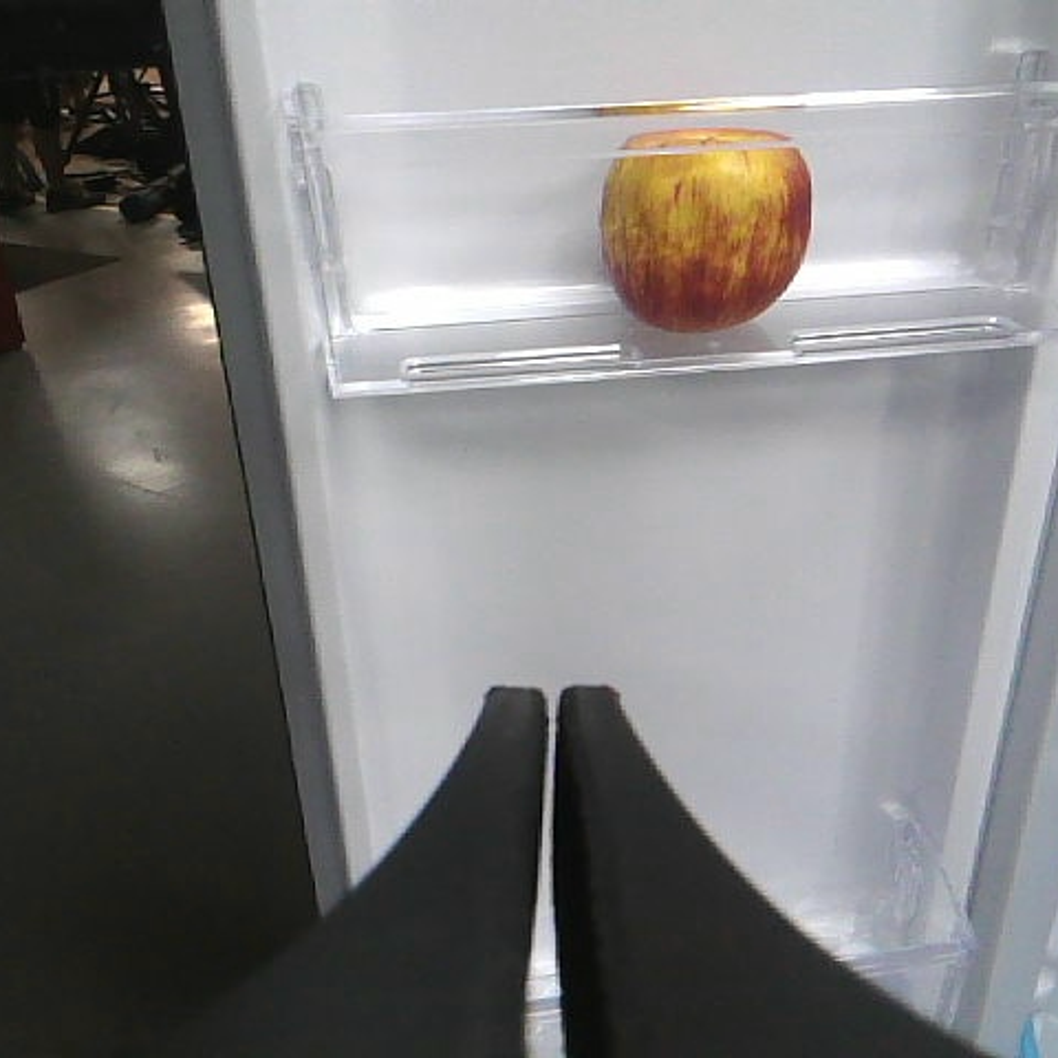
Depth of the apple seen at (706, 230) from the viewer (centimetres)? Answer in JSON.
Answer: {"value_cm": 35.0}
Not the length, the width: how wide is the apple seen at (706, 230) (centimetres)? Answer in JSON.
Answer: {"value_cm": 7.1}
